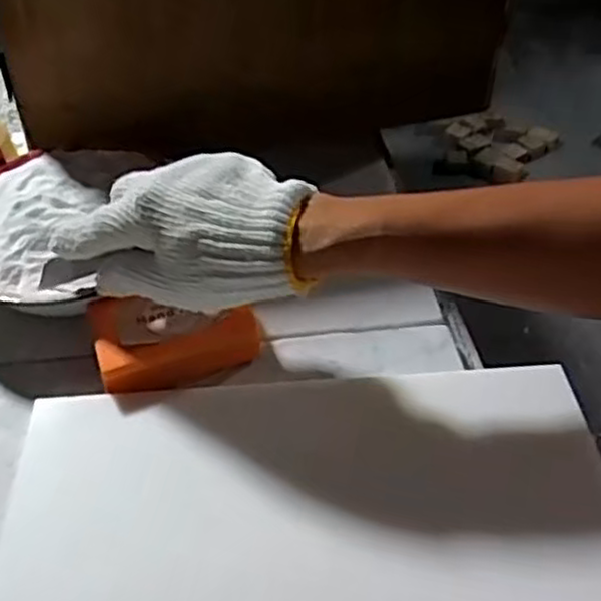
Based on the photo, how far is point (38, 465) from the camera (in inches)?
15.42

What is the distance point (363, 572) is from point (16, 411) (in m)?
0.214

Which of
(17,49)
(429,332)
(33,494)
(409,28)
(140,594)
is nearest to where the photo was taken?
(140,594)

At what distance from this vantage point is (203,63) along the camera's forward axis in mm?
558

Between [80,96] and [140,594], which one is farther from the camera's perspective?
[80,96]

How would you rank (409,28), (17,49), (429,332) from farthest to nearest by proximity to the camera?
(409,28), (17,49), (429,332)

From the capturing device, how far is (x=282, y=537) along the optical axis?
0.355m

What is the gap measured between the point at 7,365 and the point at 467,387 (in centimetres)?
27.8

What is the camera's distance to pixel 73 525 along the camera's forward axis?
0.363 metres

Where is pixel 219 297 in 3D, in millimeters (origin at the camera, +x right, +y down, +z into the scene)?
(-40, -2, 369)

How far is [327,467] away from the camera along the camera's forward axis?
379 mm

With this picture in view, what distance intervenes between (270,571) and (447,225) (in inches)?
7.25

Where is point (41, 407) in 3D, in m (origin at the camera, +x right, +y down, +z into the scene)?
(-0.144, 0.059, 0.418)

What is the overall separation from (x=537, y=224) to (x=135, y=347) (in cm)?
23.1

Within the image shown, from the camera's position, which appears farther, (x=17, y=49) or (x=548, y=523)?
(x=17, y=49)

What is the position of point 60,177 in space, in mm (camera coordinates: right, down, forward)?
(-169, -88, 517)

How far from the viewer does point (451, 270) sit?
1.191 feet

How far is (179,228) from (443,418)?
17.7 centimetres

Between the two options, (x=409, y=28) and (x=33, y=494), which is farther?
(x=409, y=28)

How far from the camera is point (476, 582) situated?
0.342 metres

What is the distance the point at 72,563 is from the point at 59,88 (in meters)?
0.348

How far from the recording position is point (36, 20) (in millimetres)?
504

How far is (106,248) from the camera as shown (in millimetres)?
400
